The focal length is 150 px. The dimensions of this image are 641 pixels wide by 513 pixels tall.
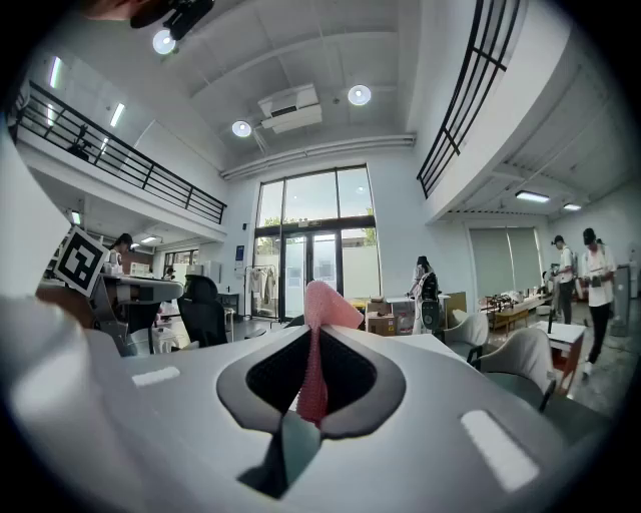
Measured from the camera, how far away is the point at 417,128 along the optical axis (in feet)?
8.86

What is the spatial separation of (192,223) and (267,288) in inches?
103.76

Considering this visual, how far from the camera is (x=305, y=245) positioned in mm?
3942

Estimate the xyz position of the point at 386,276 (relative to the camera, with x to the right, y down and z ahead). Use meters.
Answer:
(1.467, 0.496, 3.065)

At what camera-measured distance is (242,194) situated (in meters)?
4.47

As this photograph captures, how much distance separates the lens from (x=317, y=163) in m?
3.97

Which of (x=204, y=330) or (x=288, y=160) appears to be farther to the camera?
(x=288, y=160)

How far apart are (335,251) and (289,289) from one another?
1.50 metres

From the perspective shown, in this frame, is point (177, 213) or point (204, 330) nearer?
point (204, 330)

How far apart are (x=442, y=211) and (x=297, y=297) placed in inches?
146.08

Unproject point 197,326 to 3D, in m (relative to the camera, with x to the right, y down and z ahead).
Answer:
(-0.840, 0.516, 0.847)

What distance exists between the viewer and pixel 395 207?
3.25m

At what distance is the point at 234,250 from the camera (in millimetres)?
4139

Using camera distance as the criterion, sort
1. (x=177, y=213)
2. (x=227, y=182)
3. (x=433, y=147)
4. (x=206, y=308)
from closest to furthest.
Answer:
(x=206, y=308) < (x=433, y=147) < (x=177, y=213) < (x=227, y=182)

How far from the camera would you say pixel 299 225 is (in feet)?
13.17

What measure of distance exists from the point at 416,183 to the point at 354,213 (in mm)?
1758

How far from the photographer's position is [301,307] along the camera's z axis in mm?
3679
